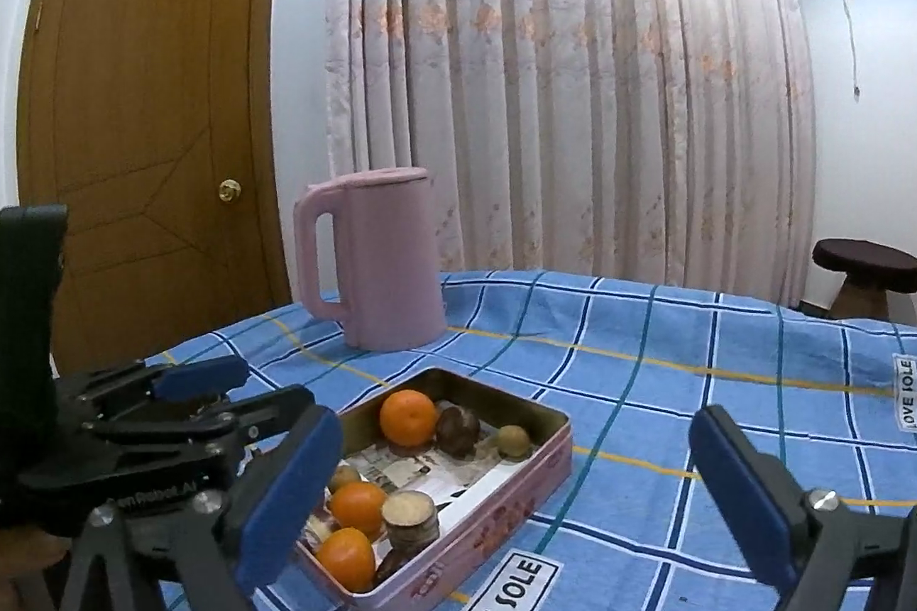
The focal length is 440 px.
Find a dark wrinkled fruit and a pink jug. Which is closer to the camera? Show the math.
Dark wrinkled fruit: pixel (456, 431), depth ≈ 32.3 cm
Pink jug: pixel (390, 306), depth ≈ 51.0 cm
Comparison: 32.3 < 51.0
Answer: dark wrinkled fruit
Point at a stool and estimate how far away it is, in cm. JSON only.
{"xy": [874, 271], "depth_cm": 145.4}
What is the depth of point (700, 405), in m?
0.370
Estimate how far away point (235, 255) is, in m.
1.000
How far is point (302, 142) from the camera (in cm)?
99.4
